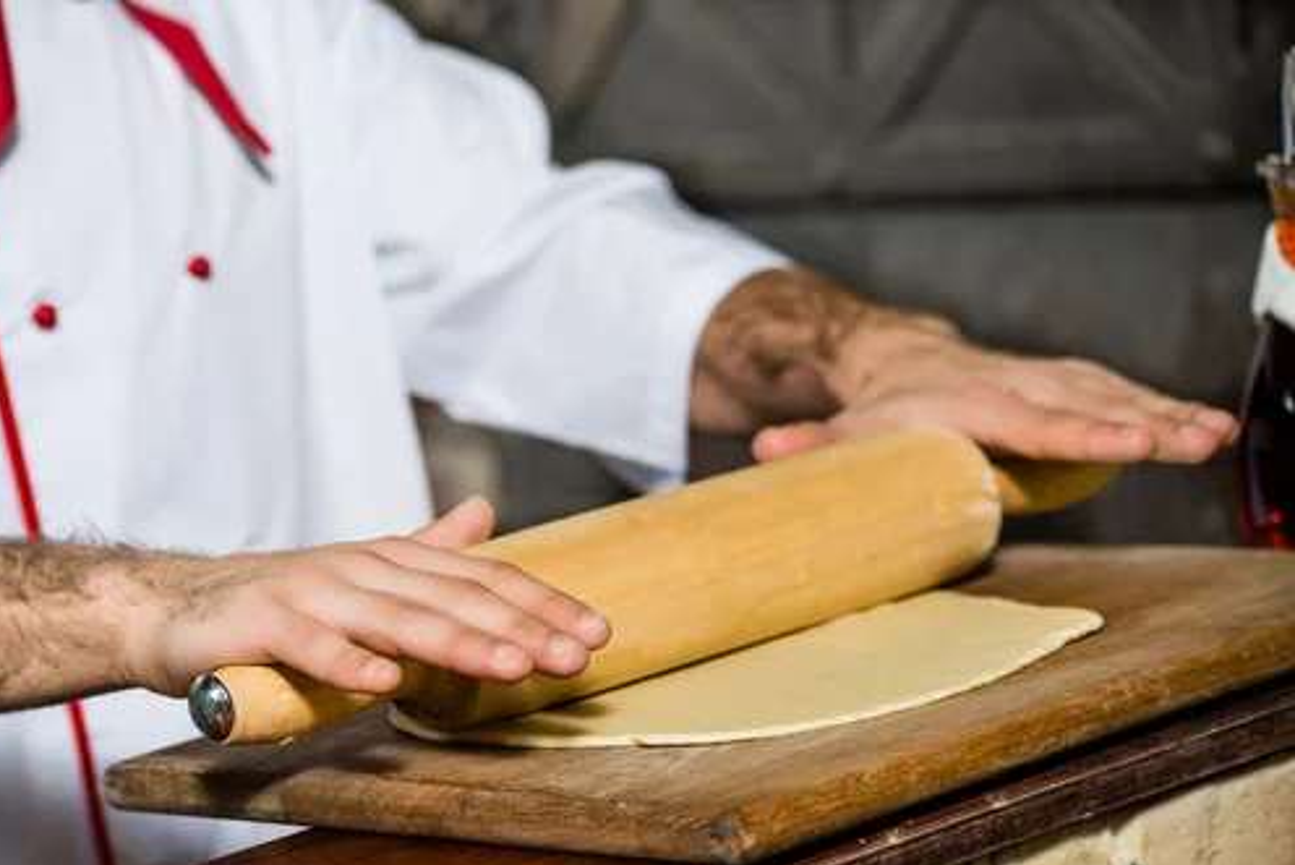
**Question:** From the camera's point of view, which is nearer: the rolled dough or the spot at column 560, row 202?
**Answer:** the rolled dough

**Question:** Please tell me the depth of the wooden rolling pin as seen from the camera. I need it in feet.
**Answer:** 4.5 ft

**Question:** depth from camera for the spot at column 408, row 821
I need it in feet.
**Answer:** 4.1 ft

**Question:** What is the distance between the camera and the spot at column 1288, row 246? I need it in feet.
**Answer:** 5.0 ft

**Question:** What's the distance from my viewpoint to the spot at column 90, row 84? I need it in feet.
**Answer:** 5.5 ft

**Question:** From the rolled dough located at column 805, row 675, how far is the wooden rolling pin located at column 701, row 571? I need it in feet.
**Answer:** 0.2 ft

